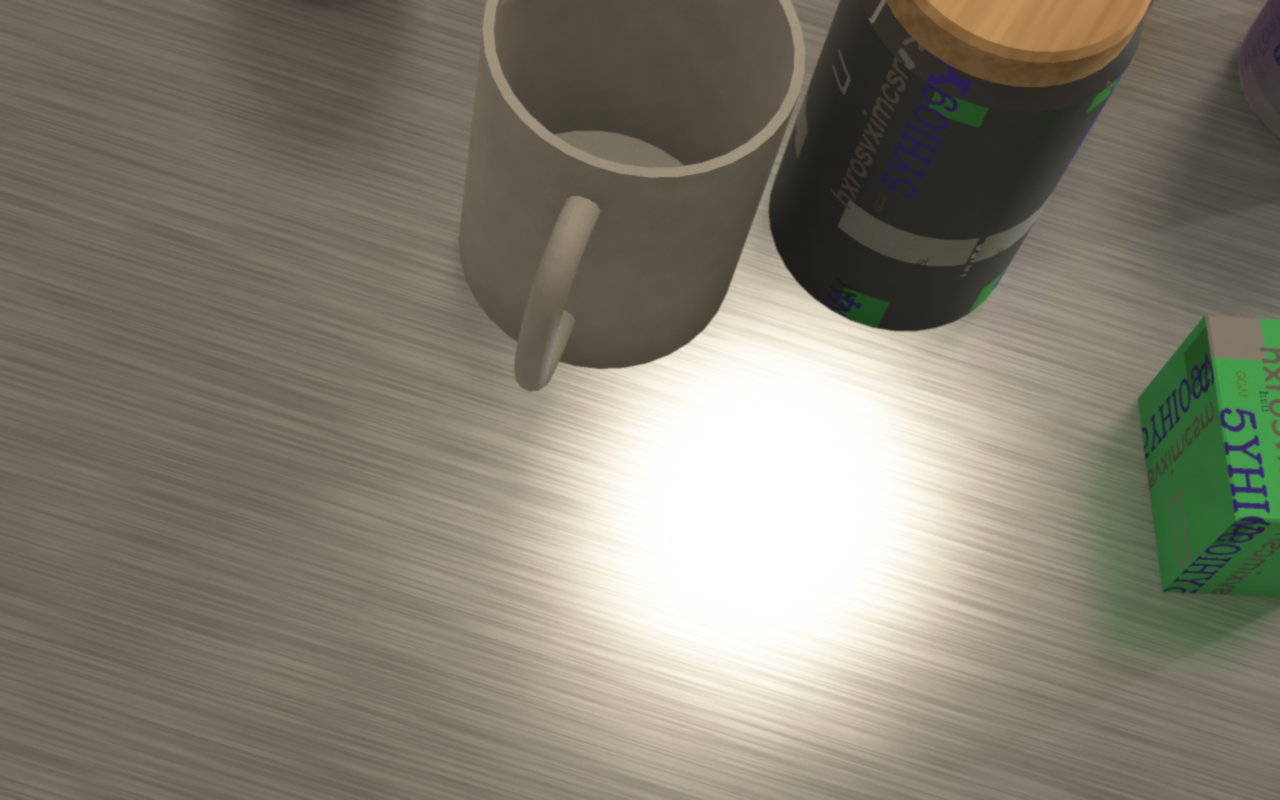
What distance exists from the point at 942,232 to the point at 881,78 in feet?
0.202

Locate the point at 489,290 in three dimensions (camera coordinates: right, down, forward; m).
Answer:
(-0.046, -0.034, 0.628)

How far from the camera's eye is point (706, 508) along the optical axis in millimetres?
622

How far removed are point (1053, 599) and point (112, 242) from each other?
0.311 m

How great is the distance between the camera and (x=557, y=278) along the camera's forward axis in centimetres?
54.4

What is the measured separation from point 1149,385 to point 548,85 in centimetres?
21.3

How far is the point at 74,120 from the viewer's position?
0.652 meters

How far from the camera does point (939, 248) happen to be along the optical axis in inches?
23.86

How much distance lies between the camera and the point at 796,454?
0.635 metres

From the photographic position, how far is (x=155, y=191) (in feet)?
2.114

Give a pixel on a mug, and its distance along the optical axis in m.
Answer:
(621, 215), 0.557 m

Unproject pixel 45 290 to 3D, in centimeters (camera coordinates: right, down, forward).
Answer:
(-18.2, -3.4, 62.4)

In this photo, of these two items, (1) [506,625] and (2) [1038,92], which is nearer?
(2) [1038,92]

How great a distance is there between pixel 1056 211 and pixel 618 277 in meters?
0.181

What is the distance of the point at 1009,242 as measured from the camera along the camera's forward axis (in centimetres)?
61.8

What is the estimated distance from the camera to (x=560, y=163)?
544mm

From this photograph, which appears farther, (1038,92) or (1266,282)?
(1266,282)

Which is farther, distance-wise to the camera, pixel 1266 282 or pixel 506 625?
pixel 1266 282
